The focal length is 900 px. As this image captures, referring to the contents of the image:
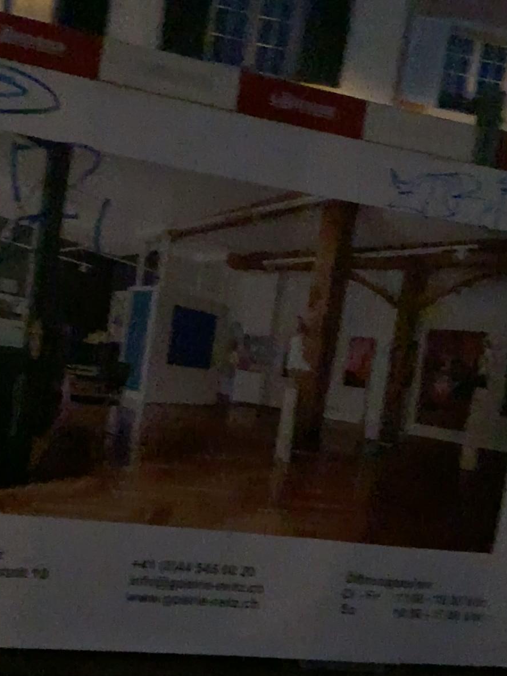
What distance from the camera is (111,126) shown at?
10.4 ft

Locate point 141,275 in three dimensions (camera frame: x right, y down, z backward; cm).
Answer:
(-40, -22, -320)

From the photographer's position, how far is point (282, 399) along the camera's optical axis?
340cm

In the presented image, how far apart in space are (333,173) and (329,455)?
1064mm

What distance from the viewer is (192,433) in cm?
330

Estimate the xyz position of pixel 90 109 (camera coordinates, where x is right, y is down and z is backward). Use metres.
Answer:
(-0.56, -0.79, -3.15)

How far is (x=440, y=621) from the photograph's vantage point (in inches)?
146

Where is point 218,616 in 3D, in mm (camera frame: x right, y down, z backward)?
(-131, 1057, -3371)

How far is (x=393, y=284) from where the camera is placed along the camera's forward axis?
353 centimetres

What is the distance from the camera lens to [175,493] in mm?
3292

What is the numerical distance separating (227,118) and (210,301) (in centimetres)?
67

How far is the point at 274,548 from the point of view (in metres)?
3.42

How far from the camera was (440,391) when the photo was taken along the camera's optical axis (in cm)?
362

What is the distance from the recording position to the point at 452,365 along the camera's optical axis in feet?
11.9

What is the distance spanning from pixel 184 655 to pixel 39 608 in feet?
1.96
